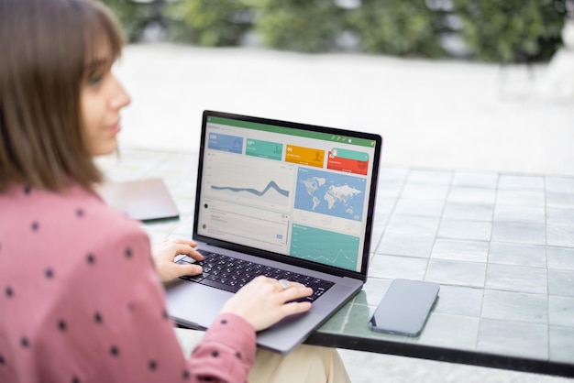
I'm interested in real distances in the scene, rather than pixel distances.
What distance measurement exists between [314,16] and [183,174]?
6.38 m

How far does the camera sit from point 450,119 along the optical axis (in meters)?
5.91

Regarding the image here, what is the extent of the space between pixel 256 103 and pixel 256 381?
5049 millimetres

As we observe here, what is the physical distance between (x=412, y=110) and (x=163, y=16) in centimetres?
432

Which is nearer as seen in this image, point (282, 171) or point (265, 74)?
point (282, 171)

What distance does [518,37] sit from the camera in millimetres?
7508

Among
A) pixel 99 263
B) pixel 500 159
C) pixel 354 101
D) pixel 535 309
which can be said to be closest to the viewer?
pixel 99 263

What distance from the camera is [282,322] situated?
4.46 feet

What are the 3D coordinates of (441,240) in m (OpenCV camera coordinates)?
(0.37, 0.12, 1.83)

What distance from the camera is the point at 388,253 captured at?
5.74ft

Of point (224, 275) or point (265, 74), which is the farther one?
point (265, 74)

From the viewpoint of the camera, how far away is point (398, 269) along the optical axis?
1.65 metres

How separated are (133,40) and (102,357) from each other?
869 cm

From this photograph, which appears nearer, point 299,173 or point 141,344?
point 141,344

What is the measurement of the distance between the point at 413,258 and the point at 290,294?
1.43 ft

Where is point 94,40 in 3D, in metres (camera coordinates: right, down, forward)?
(-0.25, -0.20, 0.99)

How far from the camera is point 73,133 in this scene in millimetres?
996

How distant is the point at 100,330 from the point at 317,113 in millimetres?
5187

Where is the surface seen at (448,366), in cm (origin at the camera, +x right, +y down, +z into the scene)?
(55, 60, 261)

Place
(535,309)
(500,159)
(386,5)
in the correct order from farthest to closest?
(386,5) → (500,159) → (535,309)

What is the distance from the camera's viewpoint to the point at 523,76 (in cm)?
741

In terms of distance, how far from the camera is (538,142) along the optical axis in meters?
5.34

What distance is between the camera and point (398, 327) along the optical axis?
135cm
